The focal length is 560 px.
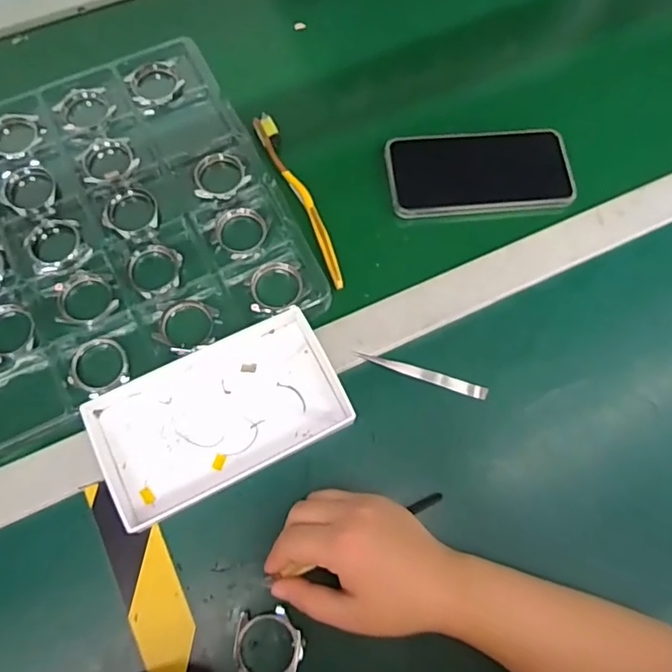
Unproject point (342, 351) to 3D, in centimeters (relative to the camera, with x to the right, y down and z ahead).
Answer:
(0.5, 1.3, 44.9)

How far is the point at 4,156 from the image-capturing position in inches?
19.49

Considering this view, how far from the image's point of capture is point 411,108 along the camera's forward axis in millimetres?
905

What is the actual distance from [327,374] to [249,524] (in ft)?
0.407

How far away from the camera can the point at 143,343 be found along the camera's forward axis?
446mm

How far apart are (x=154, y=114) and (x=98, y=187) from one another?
0.287ft

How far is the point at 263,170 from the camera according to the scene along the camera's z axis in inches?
19.68

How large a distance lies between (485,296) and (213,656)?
0.338 m

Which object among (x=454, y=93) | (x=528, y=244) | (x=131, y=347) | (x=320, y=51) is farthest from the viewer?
(x=454, y=93)

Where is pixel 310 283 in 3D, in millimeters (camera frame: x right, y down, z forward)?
(-21, -43, 468)

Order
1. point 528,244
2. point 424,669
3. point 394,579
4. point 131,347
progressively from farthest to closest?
point 528,244
point 131,347
point 424,669
point 394,579

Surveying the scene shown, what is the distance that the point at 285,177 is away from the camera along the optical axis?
1.635 feet

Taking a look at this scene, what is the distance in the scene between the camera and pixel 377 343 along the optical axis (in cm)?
45.3

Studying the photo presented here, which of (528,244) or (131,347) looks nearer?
(131,347)

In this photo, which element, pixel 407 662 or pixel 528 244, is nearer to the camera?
pixel 407 662

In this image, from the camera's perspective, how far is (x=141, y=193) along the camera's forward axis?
484 mm

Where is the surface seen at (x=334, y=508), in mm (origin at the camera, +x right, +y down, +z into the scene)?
(-1, 113, 367)

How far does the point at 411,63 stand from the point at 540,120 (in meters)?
0.224

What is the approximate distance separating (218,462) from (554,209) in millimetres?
362

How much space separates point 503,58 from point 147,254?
690 mm

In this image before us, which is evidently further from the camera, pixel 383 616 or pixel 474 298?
pixel 474 298

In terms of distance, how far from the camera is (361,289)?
476 mm

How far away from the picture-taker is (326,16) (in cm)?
78.3
